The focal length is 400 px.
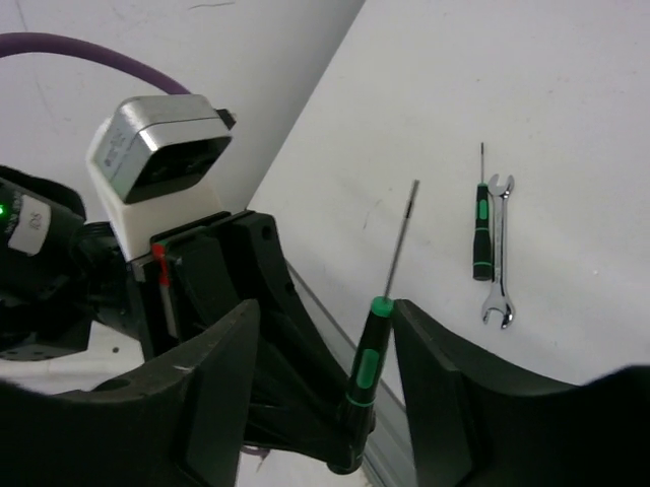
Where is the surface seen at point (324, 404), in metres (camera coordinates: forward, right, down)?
(0.182, -0.003, 0.072)

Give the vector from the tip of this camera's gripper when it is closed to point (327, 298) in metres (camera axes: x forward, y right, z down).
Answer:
(0.369, -0.001, 0.045)

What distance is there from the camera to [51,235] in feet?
0.64

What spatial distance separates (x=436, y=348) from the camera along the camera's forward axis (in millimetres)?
96

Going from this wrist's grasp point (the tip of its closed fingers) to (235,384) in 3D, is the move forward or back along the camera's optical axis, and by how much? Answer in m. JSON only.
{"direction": "back", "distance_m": 0.036}

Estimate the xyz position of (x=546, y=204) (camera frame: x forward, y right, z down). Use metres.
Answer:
(0.356, 0.195, -0.038)

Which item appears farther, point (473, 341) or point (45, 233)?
point (473, 341)

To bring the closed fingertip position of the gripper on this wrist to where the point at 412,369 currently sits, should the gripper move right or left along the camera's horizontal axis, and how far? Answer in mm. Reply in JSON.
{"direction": "right", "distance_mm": 26}

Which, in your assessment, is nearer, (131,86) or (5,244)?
(5,244)

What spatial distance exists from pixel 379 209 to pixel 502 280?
178 millimetres

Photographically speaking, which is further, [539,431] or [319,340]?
[319,340]

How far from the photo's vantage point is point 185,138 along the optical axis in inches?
5.95

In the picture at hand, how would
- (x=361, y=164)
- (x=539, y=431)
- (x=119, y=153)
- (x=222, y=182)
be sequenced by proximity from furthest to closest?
(x=222, y=182), (x=361, y=164), (x=119, y=153), (x=539, y=431)

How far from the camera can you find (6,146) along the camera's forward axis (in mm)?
583

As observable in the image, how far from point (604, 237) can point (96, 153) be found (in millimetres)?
354

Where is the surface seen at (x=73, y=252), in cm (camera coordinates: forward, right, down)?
(20.4, -13.2, 0.3)

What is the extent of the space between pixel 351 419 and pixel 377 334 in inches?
1.75

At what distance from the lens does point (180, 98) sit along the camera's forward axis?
0.16 m

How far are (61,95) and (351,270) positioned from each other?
0.50m

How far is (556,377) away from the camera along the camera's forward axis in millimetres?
318

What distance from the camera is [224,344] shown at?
0.10 metres

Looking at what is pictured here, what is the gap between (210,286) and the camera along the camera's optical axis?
0.569ft

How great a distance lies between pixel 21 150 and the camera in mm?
593

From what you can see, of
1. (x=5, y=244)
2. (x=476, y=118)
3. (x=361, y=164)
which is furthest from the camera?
(x=361, y=164)

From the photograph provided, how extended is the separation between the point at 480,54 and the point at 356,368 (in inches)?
16.46

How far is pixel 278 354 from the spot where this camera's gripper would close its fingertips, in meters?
0.05

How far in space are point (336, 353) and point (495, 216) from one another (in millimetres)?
241
